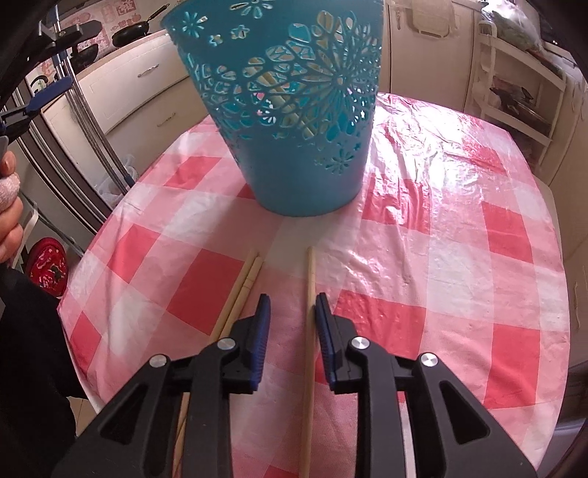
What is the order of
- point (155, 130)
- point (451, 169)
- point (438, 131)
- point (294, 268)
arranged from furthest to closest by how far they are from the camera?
point (155, 130), point (438, 131), point (451, 169), point (294, 268)

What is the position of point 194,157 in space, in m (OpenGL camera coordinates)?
(-0.124, 0.111, -0.249)

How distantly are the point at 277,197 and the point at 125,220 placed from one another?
19.0 centimetres

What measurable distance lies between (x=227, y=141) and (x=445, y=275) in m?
0.165

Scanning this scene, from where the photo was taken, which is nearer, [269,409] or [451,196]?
[269,409]

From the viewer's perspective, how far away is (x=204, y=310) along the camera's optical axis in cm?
13.7

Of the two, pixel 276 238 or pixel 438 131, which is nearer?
pixel 276 238

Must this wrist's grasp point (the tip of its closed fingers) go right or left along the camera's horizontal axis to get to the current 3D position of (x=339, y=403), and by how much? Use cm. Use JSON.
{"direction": "right", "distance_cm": 2.2}

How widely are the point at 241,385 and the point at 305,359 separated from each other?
5.5 cm

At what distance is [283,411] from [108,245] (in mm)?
238

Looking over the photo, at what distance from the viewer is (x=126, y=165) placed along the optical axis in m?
0.697

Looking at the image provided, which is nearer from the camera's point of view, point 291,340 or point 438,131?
point 291,340

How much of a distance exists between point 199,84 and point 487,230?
8.86 inches

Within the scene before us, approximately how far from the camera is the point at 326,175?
0.444 ft

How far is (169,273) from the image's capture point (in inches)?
6.22

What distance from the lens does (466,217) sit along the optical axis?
14.3 cm

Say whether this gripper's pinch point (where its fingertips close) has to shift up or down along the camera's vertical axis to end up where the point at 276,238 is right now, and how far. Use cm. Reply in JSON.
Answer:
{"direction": "up", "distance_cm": 4.2}

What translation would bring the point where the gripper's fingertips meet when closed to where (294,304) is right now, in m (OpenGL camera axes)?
(-0.001, 0.002, -0.002)

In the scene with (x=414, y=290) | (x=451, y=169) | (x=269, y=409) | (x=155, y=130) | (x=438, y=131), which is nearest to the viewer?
(x=269, y=409)

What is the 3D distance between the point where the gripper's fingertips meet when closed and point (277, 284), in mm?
21

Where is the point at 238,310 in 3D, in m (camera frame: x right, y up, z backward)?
(-0.034, -0.039, -0.132)

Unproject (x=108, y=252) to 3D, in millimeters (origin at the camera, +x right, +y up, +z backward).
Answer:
(-201, -6, -184)

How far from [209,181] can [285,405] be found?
20.7 centimetres

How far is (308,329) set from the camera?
12.2 centimetres

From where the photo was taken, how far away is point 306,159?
0.401ft

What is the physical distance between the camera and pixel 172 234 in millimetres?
181

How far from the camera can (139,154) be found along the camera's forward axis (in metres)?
0.915
